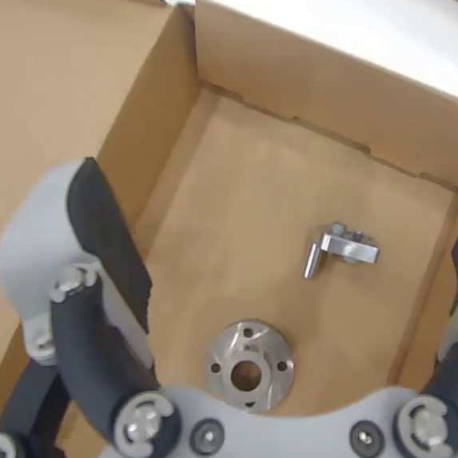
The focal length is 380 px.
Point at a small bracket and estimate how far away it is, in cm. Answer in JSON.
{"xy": [344, 248], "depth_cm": 24.3}
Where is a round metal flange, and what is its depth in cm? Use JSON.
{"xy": [251, 366], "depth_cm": 24.7}
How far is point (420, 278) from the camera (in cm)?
25.2
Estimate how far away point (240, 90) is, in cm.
26.6
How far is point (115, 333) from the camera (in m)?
0.08
